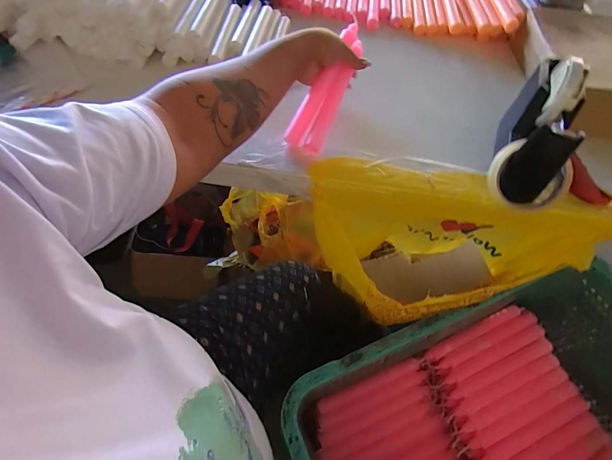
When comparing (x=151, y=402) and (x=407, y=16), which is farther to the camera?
(x=407, y=16)

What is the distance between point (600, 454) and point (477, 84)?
1.980ft

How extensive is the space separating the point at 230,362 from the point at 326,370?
0.124 meters

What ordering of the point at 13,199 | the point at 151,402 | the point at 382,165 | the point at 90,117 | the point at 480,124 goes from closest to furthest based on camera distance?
the point at 13,199 → the point at 151,402 → the point at 90,117 → the point at 382,165 → the point at 480,124

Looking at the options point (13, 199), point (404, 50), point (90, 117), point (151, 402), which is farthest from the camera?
point (404, 50)

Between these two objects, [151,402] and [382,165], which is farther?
[382,165]

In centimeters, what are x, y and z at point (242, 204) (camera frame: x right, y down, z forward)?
(-16.0, -6.5, 87.5)

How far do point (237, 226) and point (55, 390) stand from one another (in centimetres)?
70.8

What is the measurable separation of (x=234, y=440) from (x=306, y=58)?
42.0 centimetres

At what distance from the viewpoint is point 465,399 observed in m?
0.559

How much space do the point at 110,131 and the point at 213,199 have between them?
0.896m

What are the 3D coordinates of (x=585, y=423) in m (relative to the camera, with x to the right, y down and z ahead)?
(0.443, 0.306, 0.548)

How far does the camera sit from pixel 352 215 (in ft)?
1.542

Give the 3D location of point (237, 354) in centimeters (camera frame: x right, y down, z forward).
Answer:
(-9.1, 16.7, 46.2)

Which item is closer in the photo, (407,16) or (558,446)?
(558,446)

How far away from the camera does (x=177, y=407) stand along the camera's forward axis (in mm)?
207

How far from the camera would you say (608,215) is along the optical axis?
0.445 meters

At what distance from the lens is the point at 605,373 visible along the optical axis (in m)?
0.565

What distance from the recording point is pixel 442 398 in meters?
0.588

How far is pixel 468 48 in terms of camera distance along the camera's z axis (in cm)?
69.8

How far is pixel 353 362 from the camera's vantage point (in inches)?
17.81

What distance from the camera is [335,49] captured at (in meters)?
0.473

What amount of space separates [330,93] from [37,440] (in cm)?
45.4
